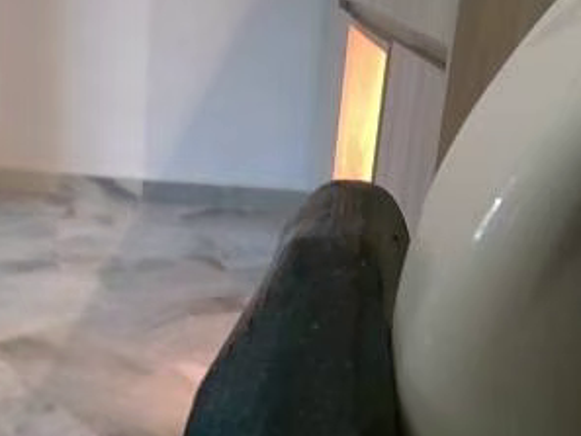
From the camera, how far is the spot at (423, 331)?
I'd say 6.2 cm.
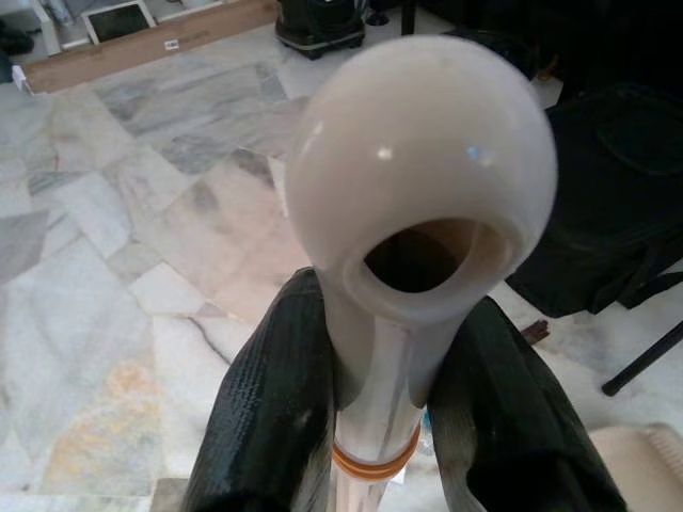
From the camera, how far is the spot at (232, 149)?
I'd say 125.0 cm.
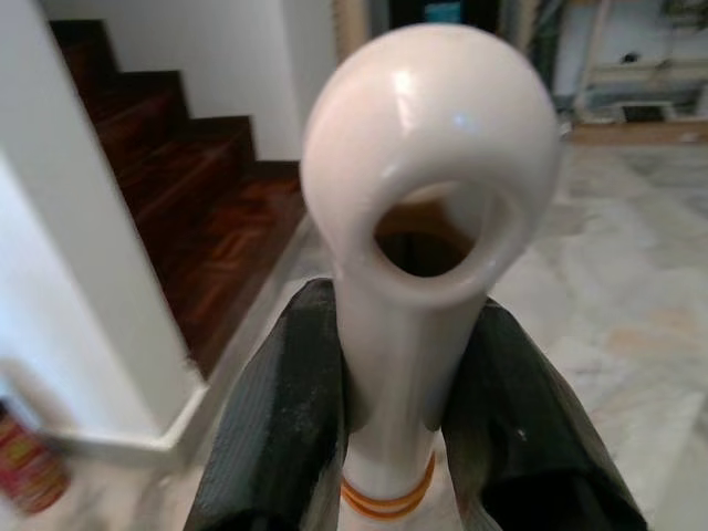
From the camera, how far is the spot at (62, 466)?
I'd say 92.6 cm.
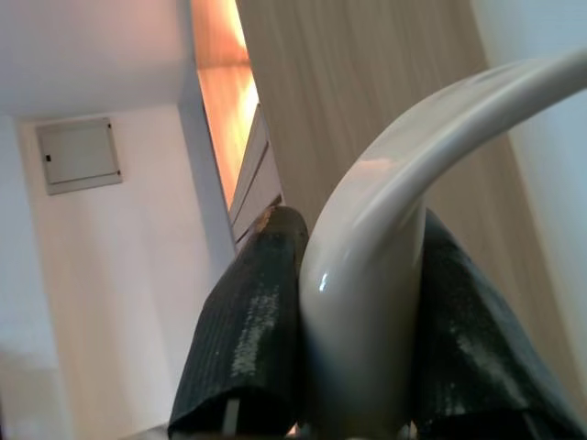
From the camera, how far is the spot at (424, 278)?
I'd say 6.1 cm.
